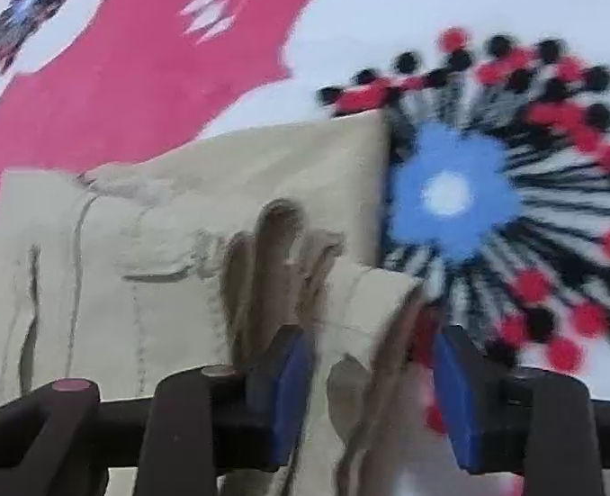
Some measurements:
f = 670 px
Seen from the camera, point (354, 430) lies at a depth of 140 mm.
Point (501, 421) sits 94 mm from the camera.
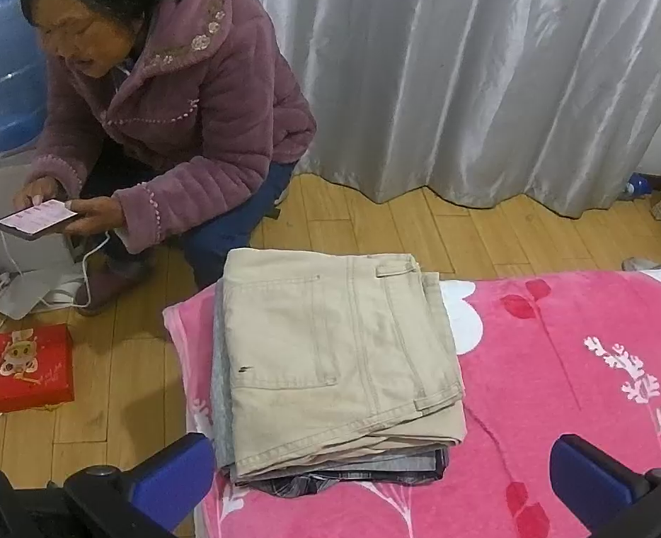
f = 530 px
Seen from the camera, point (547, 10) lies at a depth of 1187 mm.
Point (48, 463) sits 934 mm from the camera.
